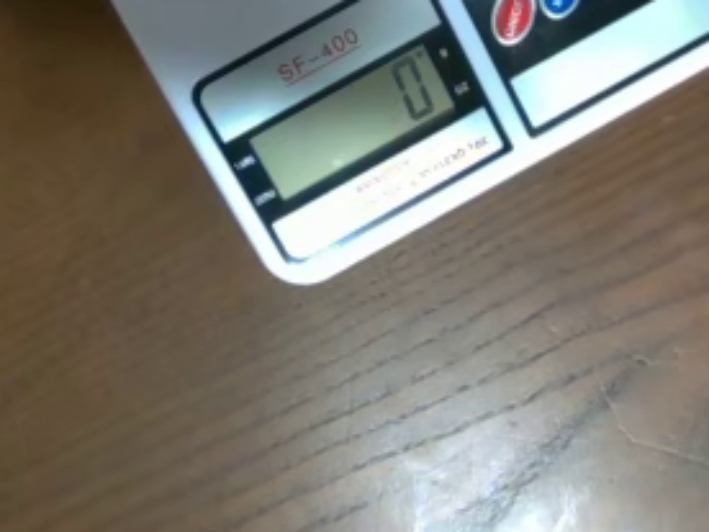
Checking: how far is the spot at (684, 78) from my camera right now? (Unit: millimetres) 236 millimetres, roughly.
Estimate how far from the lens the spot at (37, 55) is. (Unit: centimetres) That's 23 centimetres.
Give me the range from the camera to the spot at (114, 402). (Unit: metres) I'd say 0.24 metres.
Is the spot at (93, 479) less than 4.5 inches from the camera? no
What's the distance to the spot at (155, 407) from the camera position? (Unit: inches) Around 10 inches.
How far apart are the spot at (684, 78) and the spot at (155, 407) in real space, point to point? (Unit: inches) Roughly 7 inches in a straight line.
